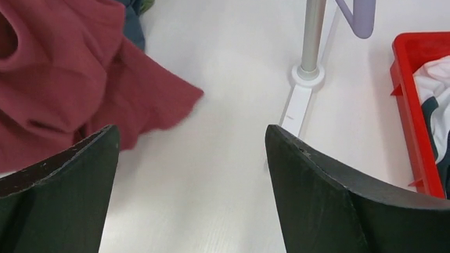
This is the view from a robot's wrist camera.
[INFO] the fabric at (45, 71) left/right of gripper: left
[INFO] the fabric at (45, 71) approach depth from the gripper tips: 0.122 m
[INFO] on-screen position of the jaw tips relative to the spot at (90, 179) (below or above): above
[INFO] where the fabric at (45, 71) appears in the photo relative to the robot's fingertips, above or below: above
